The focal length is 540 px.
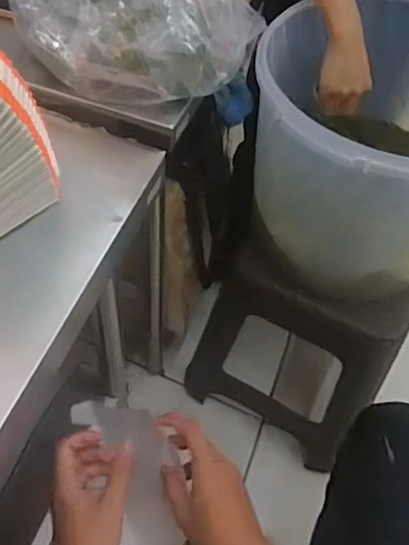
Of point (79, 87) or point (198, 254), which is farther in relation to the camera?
point (198, 254)

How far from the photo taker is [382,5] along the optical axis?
74.9 centimetres

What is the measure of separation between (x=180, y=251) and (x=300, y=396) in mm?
512

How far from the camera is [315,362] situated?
1.284 m

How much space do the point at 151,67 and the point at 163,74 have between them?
1.8 centimetres

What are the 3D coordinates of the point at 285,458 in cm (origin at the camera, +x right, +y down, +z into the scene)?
(15.6, 37.2, 120.7)

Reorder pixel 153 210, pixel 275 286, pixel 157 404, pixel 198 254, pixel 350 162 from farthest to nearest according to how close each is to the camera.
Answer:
pixel 157 404 > pixel 198 254 > pixel 275 286 > pixel 153 210 > pixel 350 162

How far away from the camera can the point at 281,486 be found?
118.6 centimetres

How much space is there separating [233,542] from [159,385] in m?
0.727

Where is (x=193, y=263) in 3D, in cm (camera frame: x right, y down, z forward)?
(-2.5, -2.1, 102.2)

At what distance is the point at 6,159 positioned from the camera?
43.5cm

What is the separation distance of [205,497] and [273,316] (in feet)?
1.316

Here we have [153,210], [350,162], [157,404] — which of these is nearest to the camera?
[350,162]

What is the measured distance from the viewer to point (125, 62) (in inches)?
22.36

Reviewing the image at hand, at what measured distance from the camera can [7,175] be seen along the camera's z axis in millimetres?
447

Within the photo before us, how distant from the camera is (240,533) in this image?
0.556 m

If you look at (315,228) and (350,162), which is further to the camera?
(315,228)

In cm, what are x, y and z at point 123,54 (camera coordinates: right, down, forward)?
(-9.0, -24.3, 56.5)

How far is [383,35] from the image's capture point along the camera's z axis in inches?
30.65

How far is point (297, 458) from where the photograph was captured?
3.946 ft

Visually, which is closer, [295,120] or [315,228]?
[295,120]

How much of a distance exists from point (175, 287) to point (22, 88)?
627mm

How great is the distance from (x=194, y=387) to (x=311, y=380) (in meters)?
0.260
